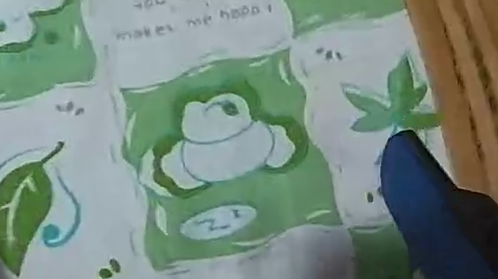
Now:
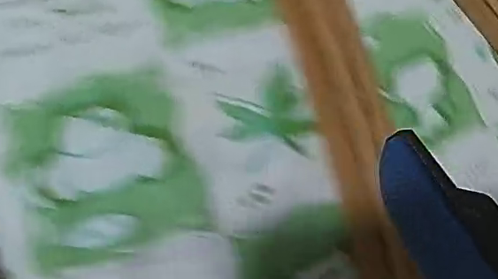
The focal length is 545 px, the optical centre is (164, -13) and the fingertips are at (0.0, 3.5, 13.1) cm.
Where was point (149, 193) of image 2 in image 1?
[272, 183]
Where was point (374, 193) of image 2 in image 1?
[494, 191]
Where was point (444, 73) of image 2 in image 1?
out of view
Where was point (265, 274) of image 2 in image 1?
[384, 272]
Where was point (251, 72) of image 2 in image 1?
[379, 62]
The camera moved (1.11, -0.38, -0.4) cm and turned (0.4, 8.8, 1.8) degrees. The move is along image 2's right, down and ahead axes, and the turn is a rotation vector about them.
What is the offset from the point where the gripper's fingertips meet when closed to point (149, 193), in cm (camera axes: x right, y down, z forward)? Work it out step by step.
Same point in image 1: (272, 183)
Lens distortion: too large to triangulate
Estimated depth ~ 12.0 cm
Right of the camera ~ -0.4 cm
Down from the camera ~ 4.8 cm
From the fingertips = (right, down, depth) - fingertips = (-0.4, 4.8, 12.0) - (0.0, 3.5, 13.1) = (-0.4, 1.3, -1.1) cm
Between the fingers? yes
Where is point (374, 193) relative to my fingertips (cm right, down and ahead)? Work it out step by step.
Same point in image 1: (494, 191)
Lens distortion: too large to triangulate
Estimated depth ~ 12.7 cm
Right of the camera ~ 5.4 cm
Down from the camera ~ 5.4 cm
From the fingertips = (right, down, depth) - fingertips = (5.4, 5.4, 12.7) - (0.0, 3.5, 13.1) = (5.4, 1.9, -0.4) cm
Between the fingers? no
